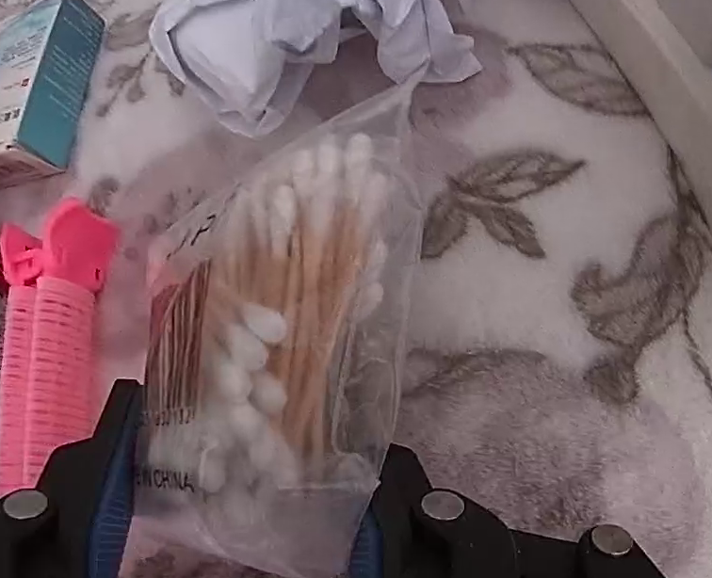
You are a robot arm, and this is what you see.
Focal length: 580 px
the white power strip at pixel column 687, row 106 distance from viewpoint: 11cm
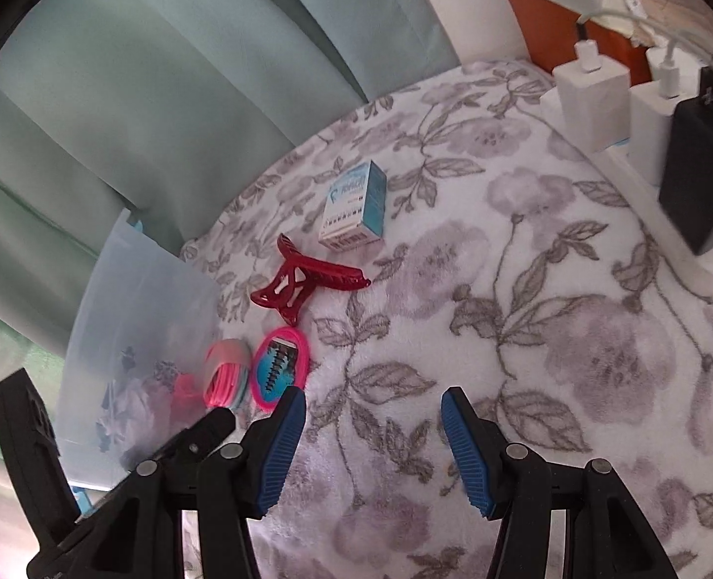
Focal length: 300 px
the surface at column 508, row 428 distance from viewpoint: 12cm
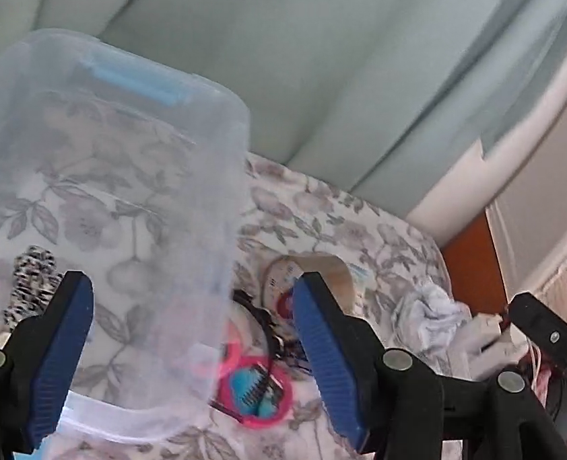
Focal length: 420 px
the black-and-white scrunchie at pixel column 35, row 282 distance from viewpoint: 28cm
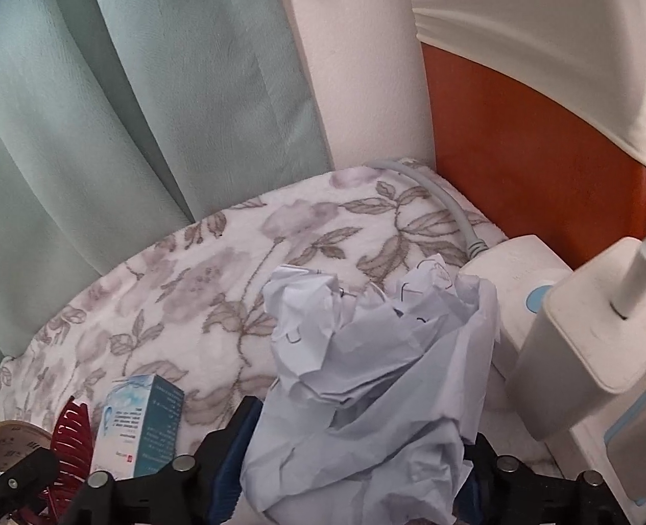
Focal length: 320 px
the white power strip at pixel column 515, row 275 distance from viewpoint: 11cm
